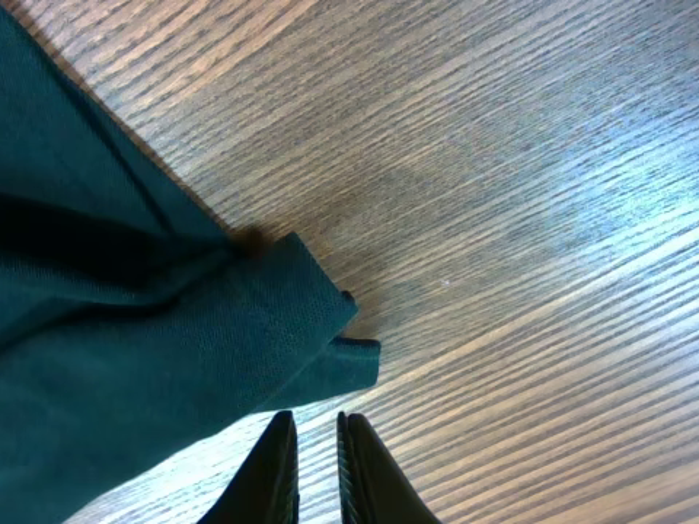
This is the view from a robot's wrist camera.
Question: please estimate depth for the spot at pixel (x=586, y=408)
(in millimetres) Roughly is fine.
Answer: 190 millimeters

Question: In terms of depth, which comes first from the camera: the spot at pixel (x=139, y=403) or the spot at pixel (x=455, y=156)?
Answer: The spot at pixel (x=455, y=156)

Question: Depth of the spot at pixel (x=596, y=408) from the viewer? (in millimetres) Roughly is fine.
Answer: 190 millimeters

